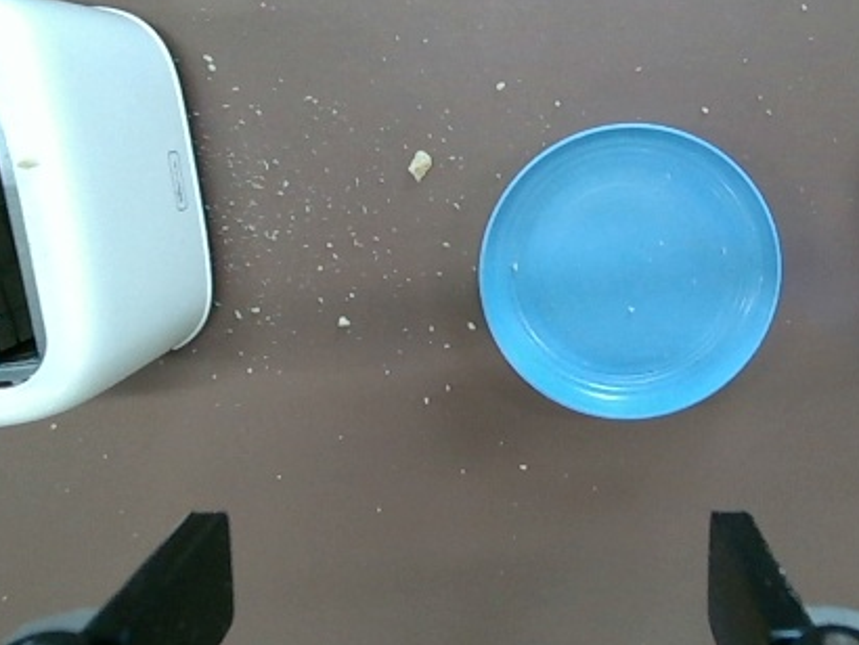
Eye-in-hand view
Operator: Measuring sideways from the blue plate at pixel (631, 264), which edge of the frame, left or right, could a ruler reach only in the longest distance?
(A) left
(B) right
Robot: A
Operator: Pushing the toaster rightward: does that bring it nearer the image centre?
(A) yes
(B) no
Robot: A
Operator: If one arm comes in from the left edge of the photo and another from the right, which arm is nearer to the blue plate at pixel (631, 264), right or left?
(A) right
(B) left
Robot: A
